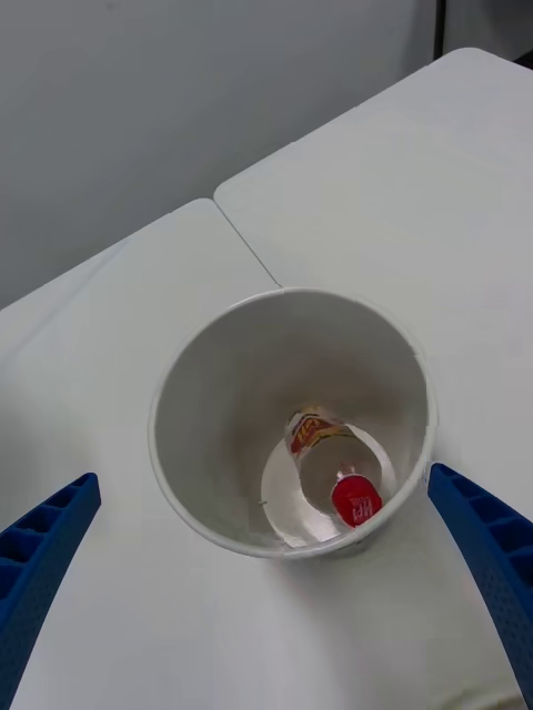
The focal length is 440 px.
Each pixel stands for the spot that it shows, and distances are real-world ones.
Pixel [283, 21] lies at a distance from pixel [102, 653] of about 140.9 centimetres.
The gray bin at [211, 377] appears at a camera distance of 39.7 centimetres.
Pixel [61, 34] lies at roughly 95.7 centimetres from the camera.
As the crow flies, pixel [232, 20] to the gray bin at [211, 377] is 110.9 centimetres.
Measured from the camera, pixel [102, 653] is 45.8 centimetres away.
Pixel [140, 178] lies at roughly 125.9 centimetres from the camera.
From the lens, pixel [343, 81] is about 134.6 centimetres away.
